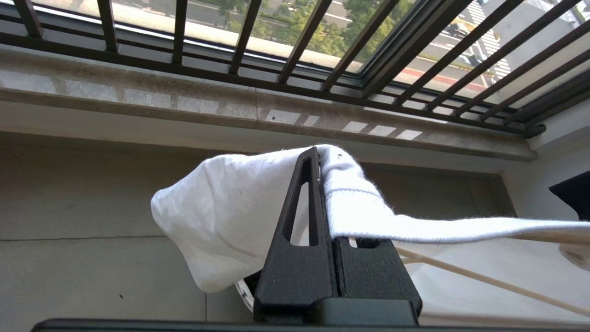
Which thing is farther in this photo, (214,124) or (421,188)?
(421,188)

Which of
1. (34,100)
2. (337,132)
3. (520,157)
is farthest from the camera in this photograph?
(520,157)

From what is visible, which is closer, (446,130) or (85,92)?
(85,92)

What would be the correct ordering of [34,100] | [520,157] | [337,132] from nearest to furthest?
[34,100] < [337,132] < [520,157]

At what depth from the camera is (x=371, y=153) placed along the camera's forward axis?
1.091m

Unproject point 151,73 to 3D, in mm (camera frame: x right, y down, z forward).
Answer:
(-352, -237, 728)

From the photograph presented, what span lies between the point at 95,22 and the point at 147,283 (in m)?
0.654

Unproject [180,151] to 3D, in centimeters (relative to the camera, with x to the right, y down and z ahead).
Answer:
(-35.5, -5.9, 93.0)

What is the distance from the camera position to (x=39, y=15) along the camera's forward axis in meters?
0.632

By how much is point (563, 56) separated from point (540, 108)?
294 millimetres

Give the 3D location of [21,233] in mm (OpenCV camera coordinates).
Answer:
(-686, 158, 745)

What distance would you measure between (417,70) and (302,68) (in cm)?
35.7

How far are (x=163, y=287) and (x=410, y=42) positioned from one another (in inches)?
36.29

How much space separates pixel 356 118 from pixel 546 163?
38.75 inches

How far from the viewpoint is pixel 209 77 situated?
29.22 inches

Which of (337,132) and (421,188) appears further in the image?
(421,188)

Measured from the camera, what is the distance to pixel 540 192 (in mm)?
1329

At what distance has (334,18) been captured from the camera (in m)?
0.762

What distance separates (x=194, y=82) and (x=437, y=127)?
32.90 inches

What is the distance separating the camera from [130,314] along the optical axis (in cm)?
77.1

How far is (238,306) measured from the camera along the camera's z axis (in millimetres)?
859

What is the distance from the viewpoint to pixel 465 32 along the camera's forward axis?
0.786 metres

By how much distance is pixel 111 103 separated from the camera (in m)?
0.670
